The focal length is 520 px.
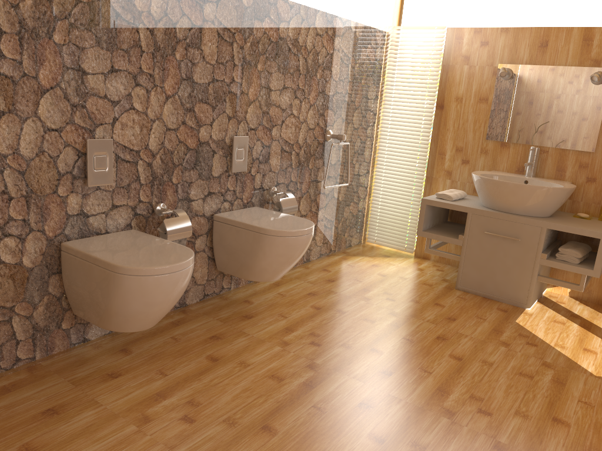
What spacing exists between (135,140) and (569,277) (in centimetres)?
294

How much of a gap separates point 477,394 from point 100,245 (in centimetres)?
172

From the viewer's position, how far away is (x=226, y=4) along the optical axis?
103 inches

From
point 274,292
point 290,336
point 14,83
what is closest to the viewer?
point 14,83

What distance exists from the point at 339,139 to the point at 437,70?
3.26ft

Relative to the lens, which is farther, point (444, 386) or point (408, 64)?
point (408, 64)

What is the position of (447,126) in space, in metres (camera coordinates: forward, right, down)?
(3.90, 1.09, -0.74)

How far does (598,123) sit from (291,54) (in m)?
2.00

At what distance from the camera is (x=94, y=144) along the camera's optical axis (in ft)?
7.14

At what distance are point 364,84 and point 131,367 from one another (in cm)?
264

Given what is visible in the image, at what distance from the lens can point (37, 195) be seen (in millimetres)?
2037

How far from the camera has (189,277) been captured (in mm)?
2130

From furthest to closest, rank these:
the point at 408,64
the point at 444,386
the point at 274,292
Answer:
the point at 408,64 → the point at 274,292 → the point at 444,386

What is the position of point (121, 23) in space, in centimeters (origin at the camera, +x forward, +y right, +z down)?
(218, -75, -85)

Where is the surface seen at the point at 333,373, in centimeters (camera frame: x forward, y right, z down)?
(231, 14, 66)

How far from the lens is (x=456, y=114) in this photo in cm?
384

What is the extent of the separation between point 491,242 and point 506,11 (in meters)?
1.67

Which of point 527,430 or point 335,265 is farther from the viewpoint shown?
point 335,265

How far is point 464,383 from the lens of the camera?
2.33 metres

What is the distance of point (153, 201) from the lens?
2.50 metres

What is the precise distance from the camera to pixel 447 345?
2.68 metres

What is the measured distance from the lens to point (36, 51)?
192 cm

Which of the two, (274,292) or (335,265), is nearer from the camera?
(274,292)
